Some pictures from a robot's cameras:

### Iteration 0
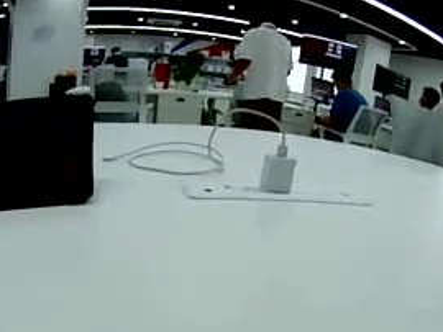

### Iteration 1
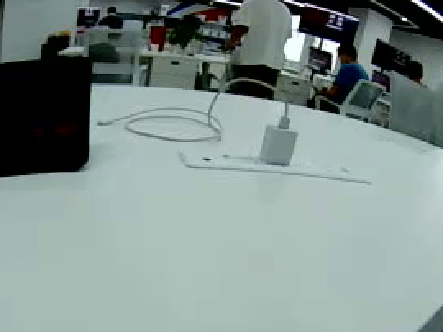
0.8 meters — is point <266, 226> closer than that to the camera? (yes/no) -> yes
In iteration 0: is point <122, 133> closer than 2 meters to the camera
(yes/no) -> yes
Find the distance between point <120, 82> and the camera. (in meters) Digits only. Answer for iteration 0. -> 2.85
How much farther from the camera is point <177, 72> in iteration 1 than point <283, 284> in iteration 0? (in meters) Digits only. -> 2.96
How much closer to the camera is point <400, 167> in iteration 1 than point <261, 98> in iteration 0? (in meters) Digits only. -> 2.18
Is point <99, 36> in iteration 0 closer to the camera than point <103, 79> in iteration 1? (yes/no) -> no
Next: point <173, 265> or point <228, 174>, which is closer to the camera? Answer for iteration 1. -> point <173, 265>
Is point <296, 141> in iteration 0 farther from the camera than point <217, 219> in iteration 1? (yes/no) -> yes
